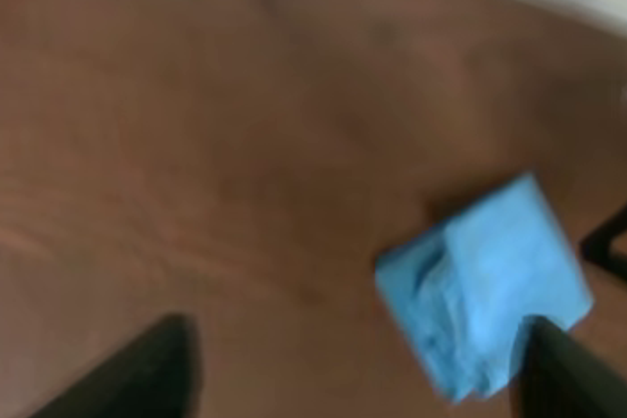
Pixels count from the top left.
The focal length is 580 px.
* **the cloth @ <486, 272> depth (cm):** 42.4
